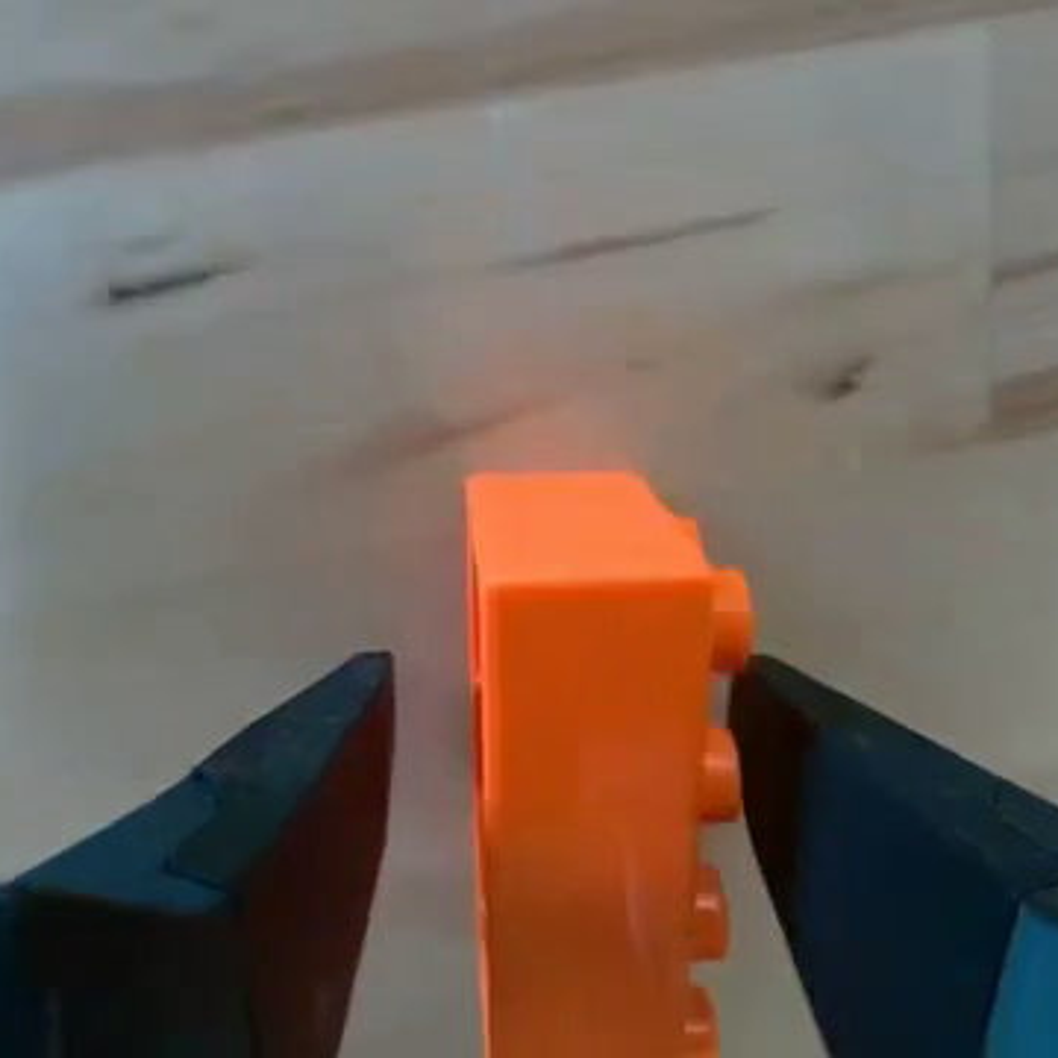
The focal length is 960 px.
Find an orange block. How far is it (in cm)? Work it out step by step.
Position in the image: (592, 747)
Edges: (474, 764), (736, 764)
Size in the image = 736 - 474 = 262 px
Actual size ~ 2.3 cm
Depth = focal length * actual size / size in the image = 960 * 2.3 / 262 = 8.4 cm
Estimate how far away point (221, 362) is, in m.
0.10
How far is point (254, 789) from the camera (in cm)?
7.2
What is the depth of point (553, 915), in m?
0.09
